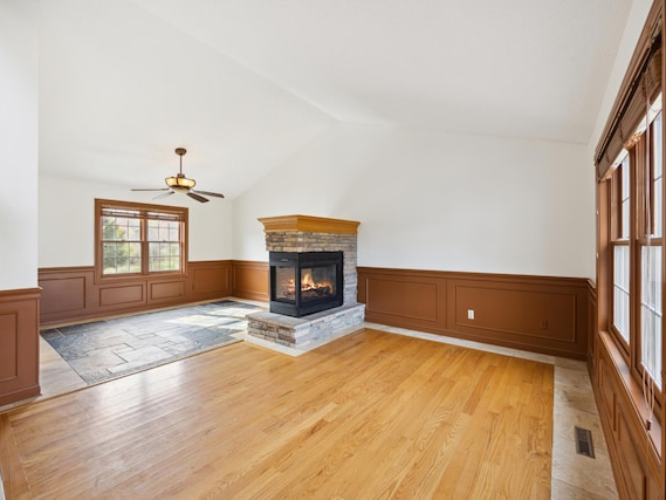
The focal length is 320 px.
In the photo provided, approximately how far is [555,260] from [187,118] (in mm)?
5284

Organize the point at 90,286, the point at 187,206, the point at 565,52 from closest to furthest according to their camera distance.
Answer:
the point at 565,52 < the point at 90,286 < the point at 187,206

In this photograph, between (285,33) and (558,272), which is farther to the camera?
(558,272)

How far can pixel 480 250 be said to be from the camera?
4343 millimetres

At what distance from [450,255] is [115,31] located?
461 cm

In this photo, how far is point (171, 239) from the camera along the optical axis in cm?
721

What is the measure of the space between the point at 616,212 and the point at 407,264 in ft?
9.32

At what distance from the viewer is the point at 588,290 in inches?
138

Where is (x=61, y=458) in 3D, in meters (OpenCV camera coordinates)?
(-1.76, 1.35, 2.14)

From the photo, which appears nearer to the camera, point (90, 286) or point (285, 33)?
point (285, 33)

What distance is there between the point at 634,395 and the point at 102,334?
5992mm

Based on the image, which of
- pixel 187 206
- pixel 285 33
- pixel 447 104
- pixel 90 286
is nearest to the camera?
pixel 285 33

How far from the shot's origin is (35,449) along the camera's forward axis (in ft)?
7.36

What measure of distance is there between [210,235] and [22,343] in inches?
198

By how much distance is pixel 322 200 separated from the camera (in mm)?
6117

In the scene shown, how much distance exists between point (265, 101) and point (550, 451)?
4.98 metres

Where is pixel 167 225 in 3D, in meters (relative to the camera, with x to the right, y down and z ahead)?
(-3.58, -0.53, 7.12)

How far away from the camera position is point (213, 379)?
3.29 metres

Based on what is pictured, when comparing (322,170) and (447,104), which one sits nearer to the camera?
(447,104)

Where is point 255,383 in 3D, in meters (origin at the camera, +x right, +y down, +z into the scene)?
(-0.76, 1.32, 3.21)

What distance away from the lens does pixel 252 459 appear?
209 centimetres

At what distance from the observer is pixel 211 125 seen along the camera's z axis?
5001 mm

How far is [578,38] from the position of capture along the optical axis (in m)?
1.61
